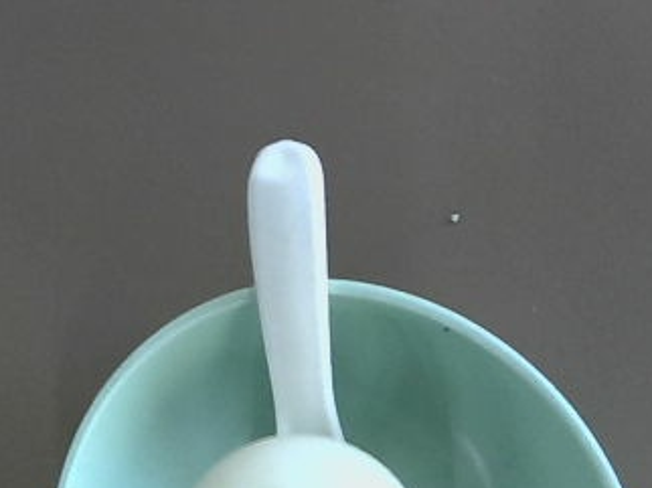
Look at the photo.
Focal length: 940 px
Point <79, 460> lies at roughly 231 mm from the camera.
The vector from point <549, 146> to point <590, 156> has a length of 11 mm.
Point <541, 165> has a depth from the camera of 265 mm.
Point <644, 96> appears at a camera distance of 260 mm.
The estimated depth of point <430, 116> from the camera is 270 mm.
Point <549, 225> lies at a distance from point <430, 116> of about 44 mm.
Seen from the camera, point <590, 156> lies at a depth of 262 mm.
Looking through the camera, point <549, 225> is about 264 mm away.
